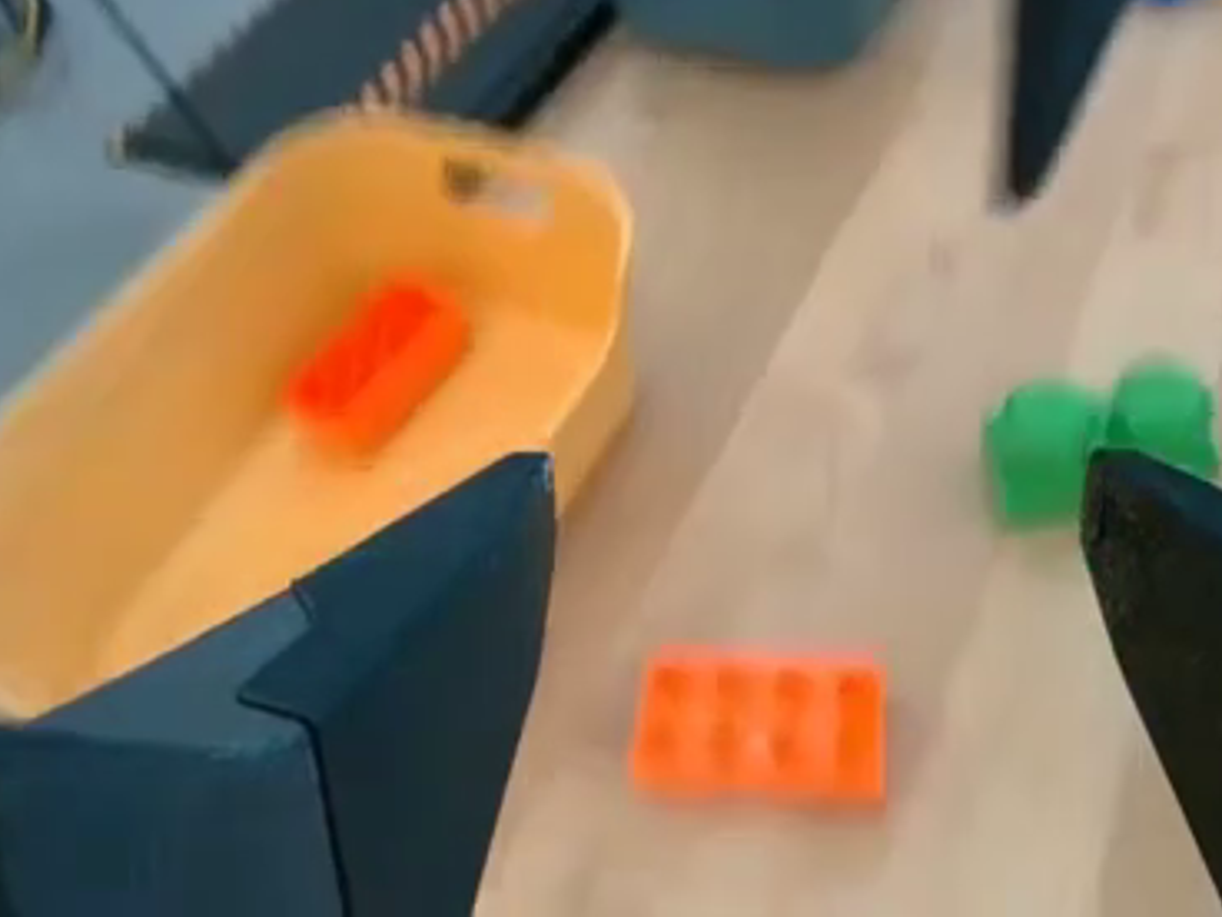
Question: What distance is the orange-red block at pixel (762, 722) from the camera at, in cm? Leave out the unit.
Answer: 27.6

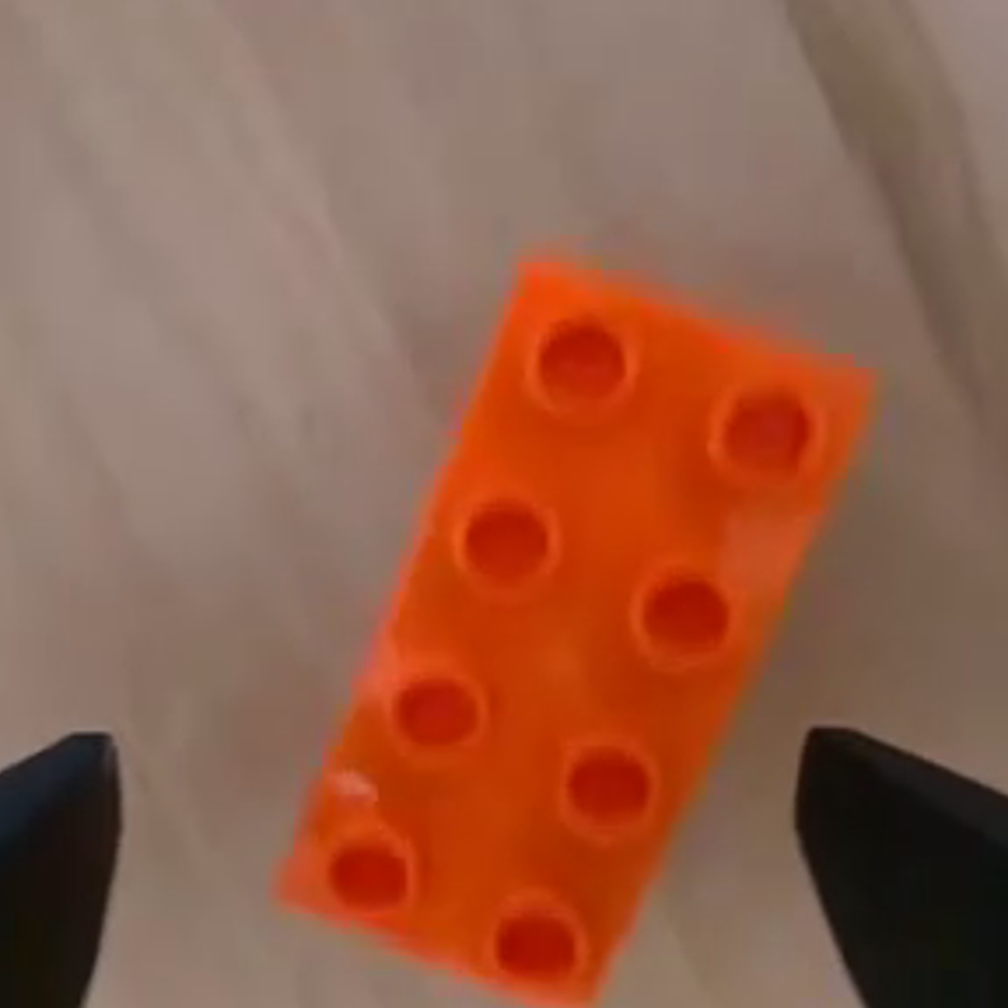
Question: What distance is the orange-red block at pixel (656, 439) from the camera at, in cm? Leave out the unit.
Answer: 9.5

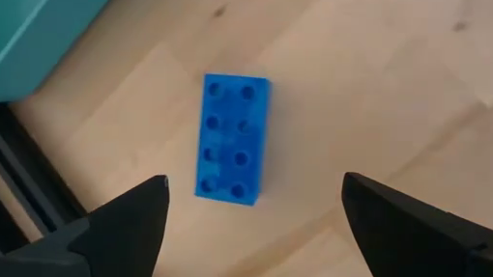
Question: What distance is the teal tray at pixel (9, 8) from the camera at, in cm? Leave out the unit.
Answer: 20.4

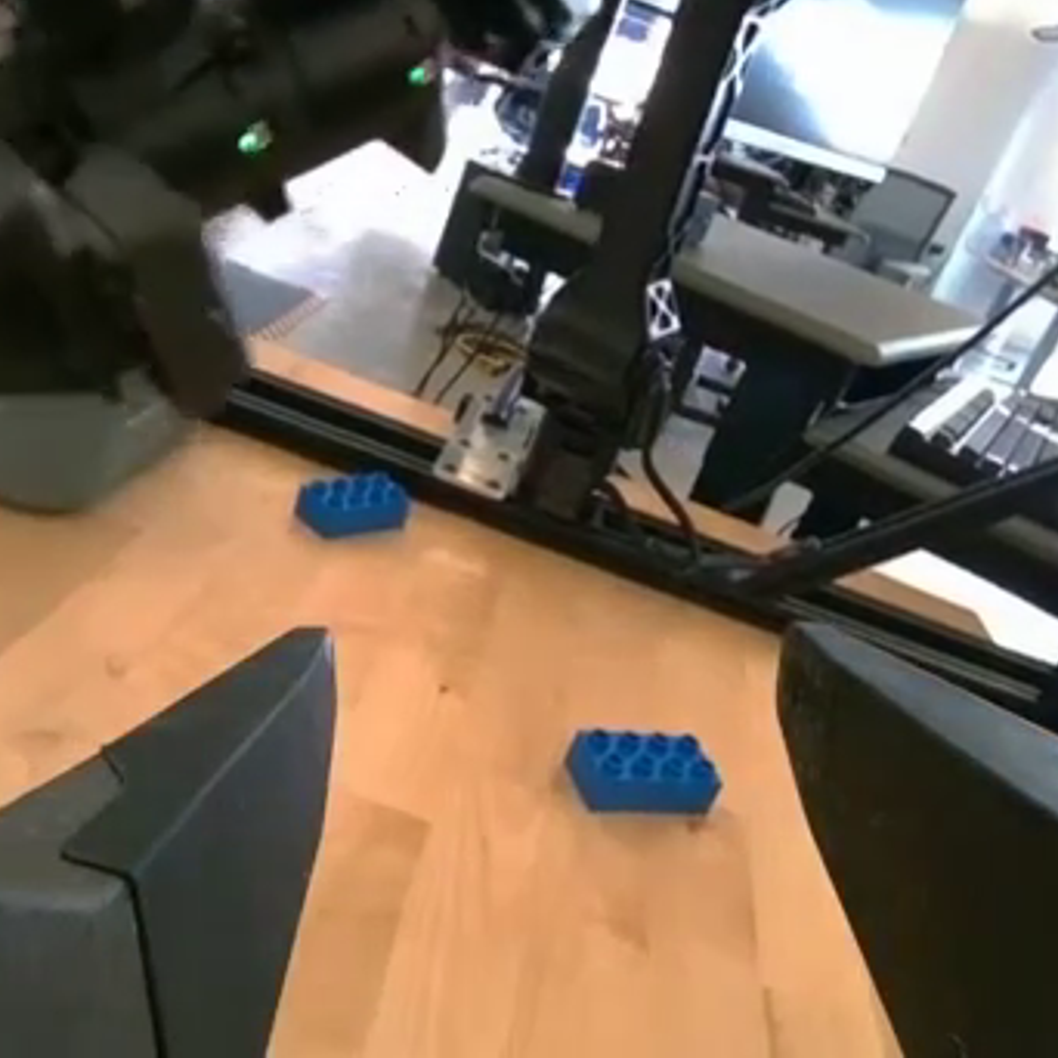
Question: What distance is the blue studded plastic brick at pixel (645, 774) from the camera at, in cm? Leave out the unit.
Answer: 44.1

